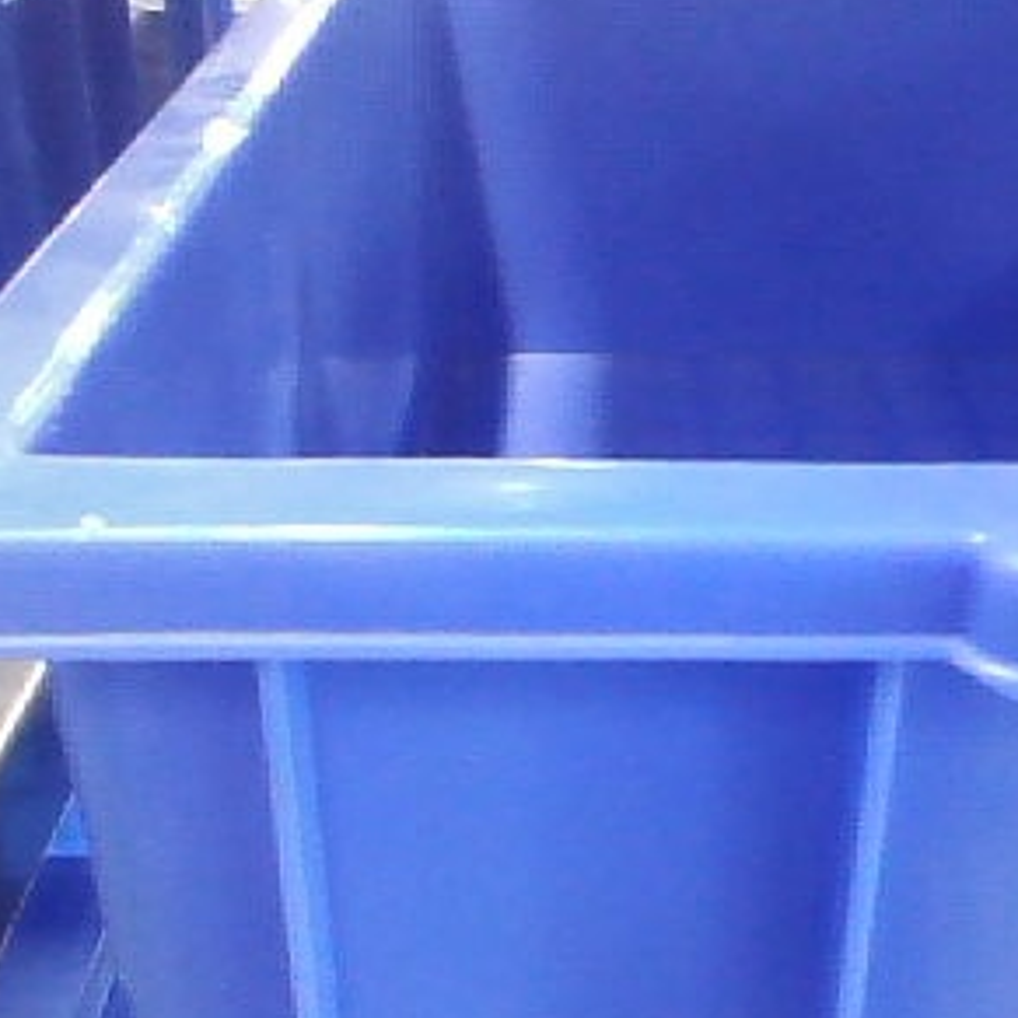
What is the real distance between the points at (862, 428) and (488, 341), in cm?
15.0
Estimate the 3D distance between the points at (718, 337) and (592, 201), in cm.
6.8
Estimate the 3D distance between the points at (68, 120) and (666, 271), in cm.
23.1
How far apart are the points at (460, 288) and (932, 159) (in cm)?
17.5
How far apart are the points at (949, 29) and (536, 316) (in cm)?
17.5
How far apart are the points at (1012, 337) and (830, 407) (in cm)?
8.3
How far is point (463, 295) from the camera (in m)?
0.637
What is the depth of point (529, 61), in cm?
59.6
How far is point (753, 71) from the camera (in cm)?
59.4
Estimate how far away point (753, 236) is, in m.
0.623
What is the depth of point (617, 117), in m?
0.604
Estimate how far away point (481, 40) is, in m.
0.594
